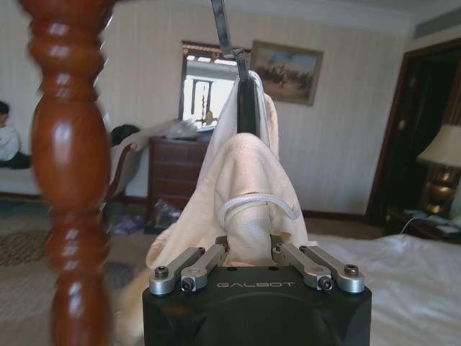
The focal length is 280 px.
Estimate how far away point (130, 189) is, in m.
3.430
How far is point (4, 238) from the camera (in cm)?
233.1
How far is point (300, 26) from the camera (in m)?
3.142
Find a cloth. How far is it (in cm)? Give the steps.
Position in the image: (9, 135)
Opposite edges: (9, 125), (9, 159)
Apparent size = 159 - 125 = 34 px
Real size ~ 38.0 cm
Depth = focal length * real size / apparent size = 280 * 38.0 / 34 = 312.9 cm
